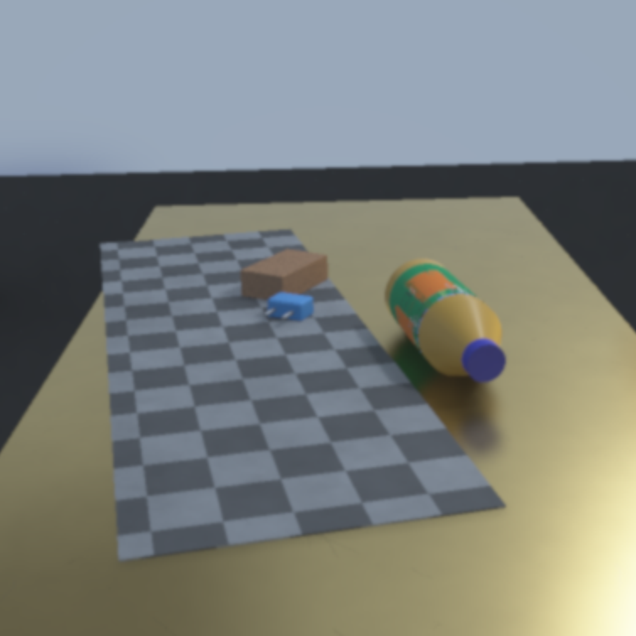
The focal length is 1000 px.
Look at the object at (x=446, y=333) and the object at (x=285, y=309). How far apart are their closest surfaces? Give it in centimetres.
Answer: 7.7
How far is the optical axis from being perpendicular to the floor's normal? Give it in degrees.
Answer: 19
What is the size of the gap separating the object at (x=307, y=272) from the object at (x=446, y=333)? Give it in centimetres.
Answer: 12.1
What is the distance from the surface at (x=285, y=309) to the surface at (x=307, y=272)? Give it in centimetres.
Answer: 9.1
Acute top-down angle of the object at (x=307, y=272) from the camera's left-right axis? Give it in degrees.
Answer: 59
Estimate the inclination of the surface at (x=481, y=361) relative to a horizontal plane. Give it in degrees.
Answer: 90
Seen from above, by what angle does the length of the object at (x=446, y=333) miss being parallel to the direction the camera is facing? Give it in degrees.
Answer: 11
